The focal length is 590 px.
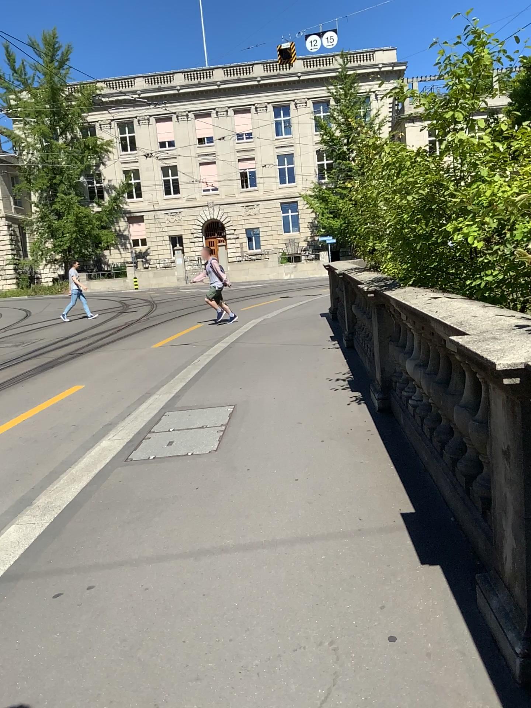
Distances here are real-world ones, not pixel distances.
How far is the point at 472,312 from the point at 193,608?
1.72 meters

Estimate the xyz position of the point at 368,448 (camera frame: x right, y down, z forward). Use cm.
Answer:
(72, 69, 422)

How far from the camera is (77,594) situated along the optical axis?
8.79 ft

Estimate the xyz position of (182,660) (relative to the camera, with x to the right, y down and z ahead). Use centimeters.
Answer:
(-30, 112, 215)

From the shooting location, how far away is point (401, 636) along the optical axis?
2141 mm

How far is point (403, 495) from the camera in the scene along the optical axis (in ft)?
10.9

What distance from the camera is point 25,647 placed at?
7.72 ft

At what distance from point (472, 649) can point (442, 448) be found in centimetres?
129

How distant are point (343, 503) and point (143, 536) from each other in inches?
43.3

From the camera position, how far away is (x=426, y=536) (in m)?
2.80

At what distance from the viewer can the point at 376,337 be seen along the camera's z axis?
4.98m

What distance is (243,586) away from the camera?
2576 millimetres

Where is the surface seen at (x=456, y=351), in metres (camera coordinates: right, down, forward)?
(0.73, 0.00, 2.27)

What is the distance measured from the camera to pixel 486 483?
262cm

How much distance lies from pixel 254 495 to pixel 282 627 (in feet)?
4.27

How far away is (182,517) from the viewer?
3361mm

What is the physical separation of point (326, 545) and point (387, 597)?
0.51 metres
